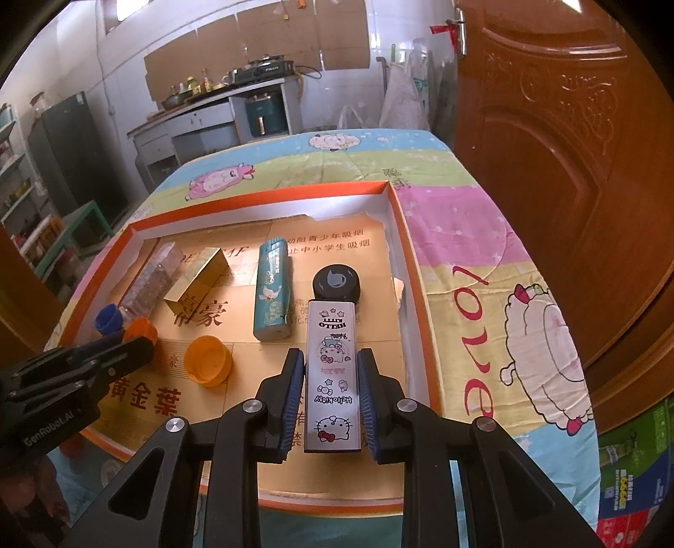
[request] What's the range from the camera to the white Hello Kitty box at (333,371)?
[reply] The depth at the white Hello Kitty box at (333,371) is 4.6 inches.
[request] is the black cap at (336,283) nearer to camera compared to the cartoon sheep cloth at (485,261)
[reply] Yep.
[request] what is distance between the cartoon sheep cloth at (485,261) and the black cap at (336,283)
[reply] The 3D distance between the cartoon sheep cloth at (485,261) and the black cap at (336,283) comes to 4.9 inches.
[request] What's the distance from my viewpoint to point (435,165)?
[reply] Looking through the camera, point (435,165) is about 12.0 inches away.
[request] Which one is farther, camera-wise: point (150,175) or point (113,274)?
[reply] Of point (150,175) and point (113,274), the one sitting further away is point (150,175).
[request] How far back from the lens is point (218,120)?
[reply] Relative to the camera, point (218,120) sits at a depth of 48.1 inches.
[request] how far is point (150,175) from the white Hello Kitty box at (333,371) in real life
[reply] The real-world distance between the white Hello Kitty box at (333,371) and point (150,175) is approximately 84.9 inches.
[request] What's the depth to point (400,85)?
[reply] The range from the camera to point (400,85) is 36.9 inches.
